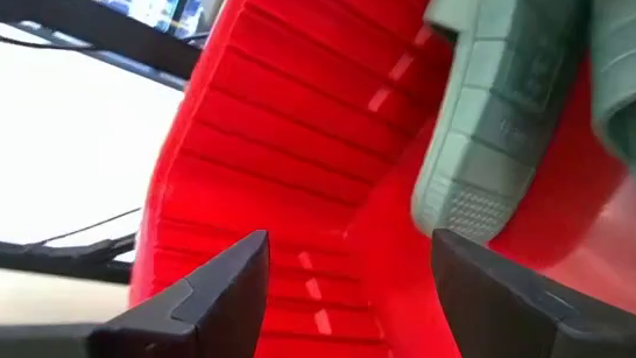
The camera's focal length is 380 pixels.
[request] Estimate depth: the green slide seen at 499,121. [centimetres] Tell me briefly.
[reply] Around 21.1 cm.
[request] So how far is the green slide seen at 499,121 from pixel 562,20? [centimetres] Tell me briefly.
[reply] Estimated: 7.1 cm.
[request] i need the depth for pixel 523,21
[centimetres] Tell me briefly.
[reply] 19.9 cm, roughly.
[request] Say whether pixel 477,75 is located less than 13 cm from the camera that shot this.
[reply] No
[request] Estimate the true distance between pixel 145,120 and pixel 283,352. [centimetres] Tell me briefly.
[reply] Estimated: 325.5 cm.
[request] what depth is pixel 536,22 at
[centimetres] Tell me briefly.
[reply] Looks like 20.5 cm.
[request] is pixel 145,120 further away than 600 cm from cam
[reply] No
